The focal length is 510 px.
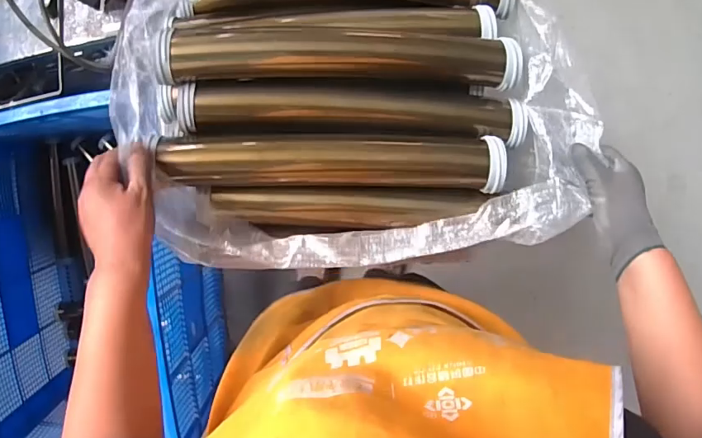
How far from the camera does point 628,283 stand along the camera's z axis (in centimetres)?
42.3

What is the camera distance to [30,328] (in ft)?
3.933

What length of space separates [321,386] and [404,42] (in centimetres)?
38.5

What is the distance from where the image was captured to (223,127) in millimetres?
553

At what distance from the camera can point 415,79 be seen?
1.770ft

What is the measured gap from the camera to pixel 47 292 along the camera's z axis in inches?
50.41

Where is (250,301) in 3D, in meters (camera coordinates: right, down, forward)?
(-0.270, 0.220, 1.336)

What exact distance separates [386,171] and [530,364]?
11.54 inches

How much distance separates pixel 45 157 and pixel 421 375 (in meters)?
1.355

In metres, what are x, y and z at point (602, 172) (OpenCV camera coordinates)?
(0.249, -0.052, 0.458)

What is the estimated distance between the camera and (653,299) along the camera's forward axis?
38.5 centimetres

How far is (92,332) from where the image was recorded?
384 millimetres

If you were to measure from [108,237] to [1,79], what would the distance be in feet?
3.153

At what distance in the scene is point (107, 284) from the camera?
40.0 cm

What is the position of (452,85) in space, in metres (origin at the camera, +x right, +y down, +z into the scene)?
(0.112, -0.149, 0.540)

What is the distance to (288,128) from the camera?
1.783 ft
